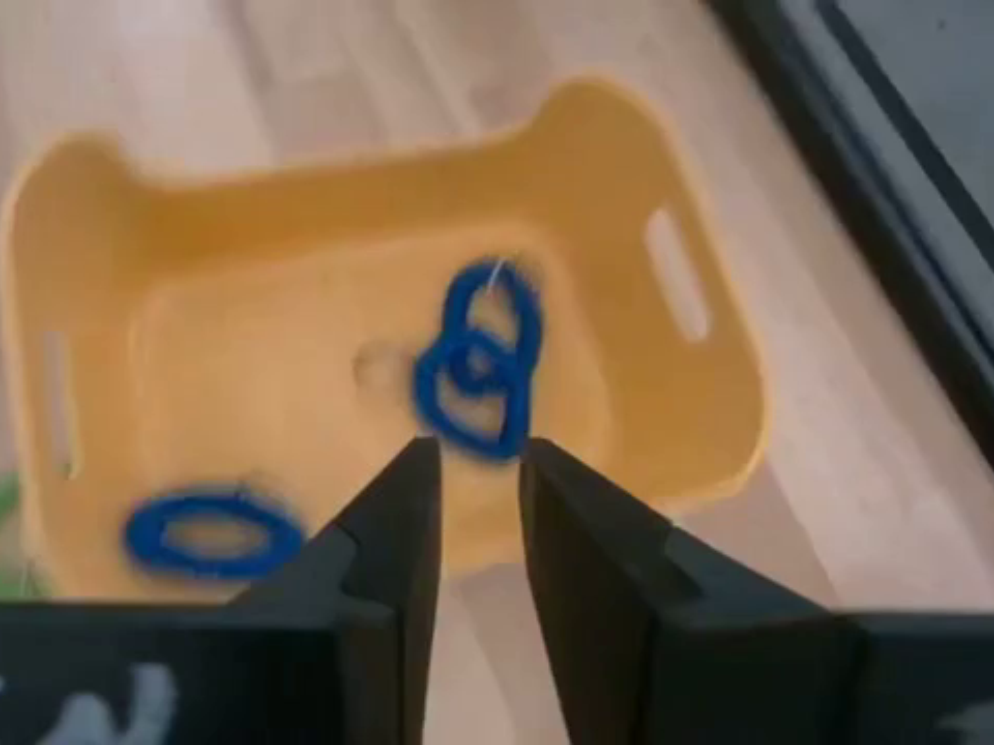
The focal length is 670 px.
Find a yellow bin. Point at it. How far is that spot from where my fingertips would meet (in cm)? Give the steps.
Where the fingertips would meet: pixel (478, 489), depth ~ 10.9 cm
Yellow bin: pixel (220, 303), depth ~ 26.4 cm
Ahead = object depth - fingertip depth = 26.4 - 10.9 = 15.5 cm
Right of the fingertips ~ -8.6 cm
Down from the fingertips ~ -4.7 cm
Straight-line distance = sqrt(ahead**2 + right**2 + down**2) = sqrt(15.5**2 + (-8.6)**2 + (-4.7)**2) = 18.3 cm
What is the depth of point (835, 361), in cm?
30.8
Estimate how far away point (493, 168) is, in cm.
26.6
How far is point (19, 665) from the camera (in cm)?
3.4
